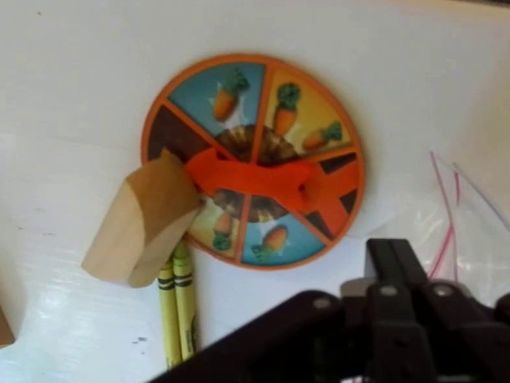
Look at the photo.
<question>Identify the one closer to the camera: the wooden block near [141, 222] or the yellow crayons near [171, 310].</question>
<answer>The wooden block is closer to the camera.</answer>
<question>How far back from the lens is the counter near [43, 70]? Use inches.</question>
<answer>Maybe 7.7 in.</answer>
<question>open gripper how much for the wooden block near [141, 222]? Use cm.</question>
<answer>The wooden block near [141, 222]: about 3.4 cm.</answer>
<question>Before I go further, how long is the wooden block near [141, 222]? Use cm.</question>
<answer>I'd guess 6.2 cm.</answer>
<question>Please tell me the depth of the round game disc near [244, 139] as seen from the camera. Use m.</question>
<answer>0.194 m, roughly.</answer>
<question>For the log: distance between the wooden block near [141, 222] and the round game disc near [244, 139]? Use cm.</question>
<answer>Roughly 5.3 cm in a straight line.</answer>
